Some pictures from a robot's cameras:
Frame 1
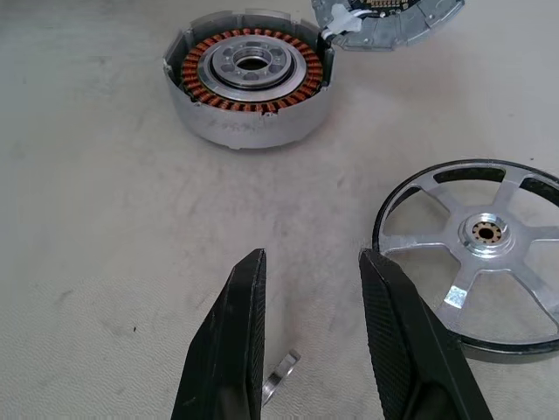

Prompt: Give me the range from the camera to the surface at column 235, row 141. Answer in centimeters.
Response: 16.5 centimeters.

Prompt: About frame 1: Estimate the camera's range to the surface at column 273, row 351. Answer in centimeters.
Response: 12.2 centimeters.

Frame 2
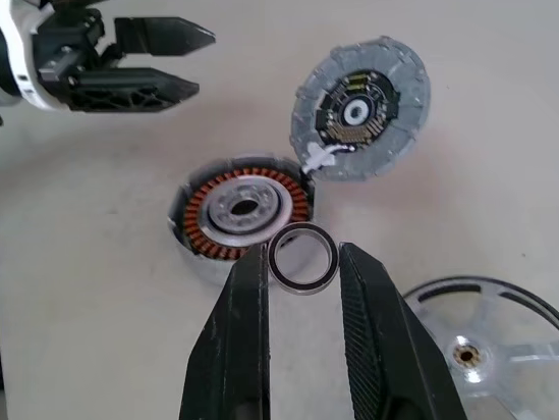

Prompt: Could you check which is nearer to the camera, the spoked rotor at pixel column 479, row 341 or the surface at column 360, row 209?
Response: The spoked rotor at pixel column 479, row 341.

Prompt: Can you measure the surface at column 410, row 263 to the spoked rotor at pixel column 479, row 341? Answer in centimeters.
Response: 6.3 centimeters.

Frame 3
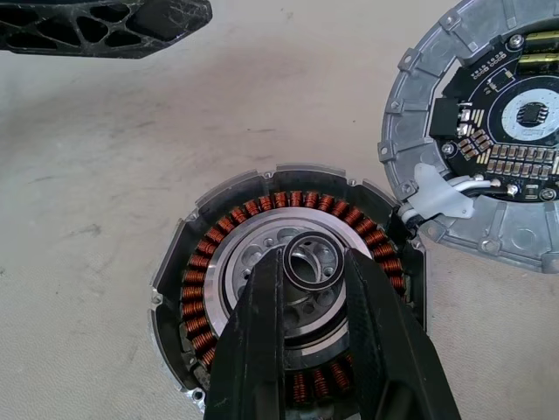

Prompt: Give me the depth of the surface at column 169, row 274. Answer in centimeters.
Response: 11.0 centimeters.

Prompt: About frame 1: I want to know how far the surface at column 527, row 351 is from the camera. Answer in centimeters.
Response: 9.9 centimeters.

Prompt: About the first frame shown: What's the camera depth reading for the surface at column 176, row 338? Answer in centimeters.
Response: 12.4 centimeters.

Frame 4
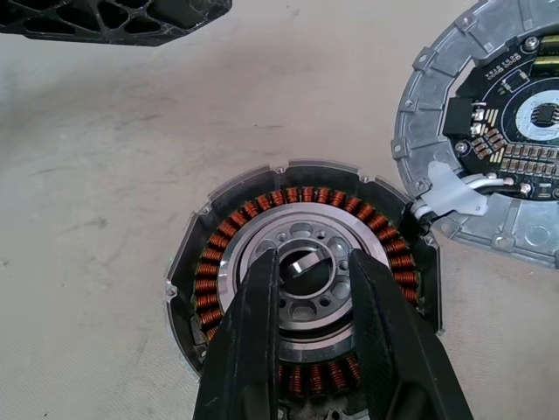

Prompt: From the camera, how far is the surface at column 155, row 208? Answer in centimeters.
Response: 15.7 centimeters.

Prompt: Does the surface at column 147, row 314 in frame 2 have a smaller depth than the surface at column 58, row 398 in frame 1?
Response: No.

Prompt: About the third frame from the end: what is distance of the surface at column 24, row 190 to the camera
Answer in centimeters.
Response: 30.2 centimeters.

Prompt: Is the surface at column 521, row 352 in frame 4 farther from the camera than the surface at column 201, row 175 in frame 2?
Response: No.

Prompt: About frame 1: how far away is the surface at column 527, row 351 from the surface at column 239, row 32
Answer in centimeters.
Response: 19.9 centimeters.

